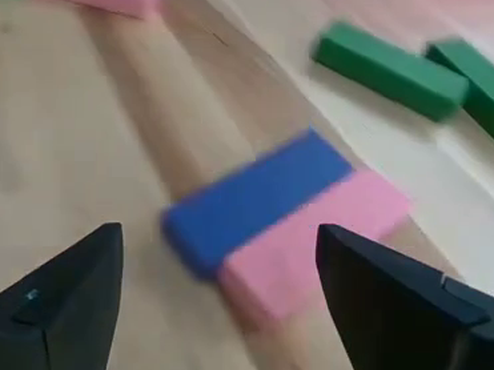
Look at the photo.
Question: Does a 60 mm opening suffice to grasp the green block at (408, 79) across its width?
[1] Yes
[2] No
Answer: 1

Question: For this image, determine the depth of the green block at (408, 79).
[1] 408 mm
[2] 208 mm
Answer: 2

Question: Measure longest side of the green block at (408, 79).
[1] 72 mm
[2] 33 mm
Answer: 1

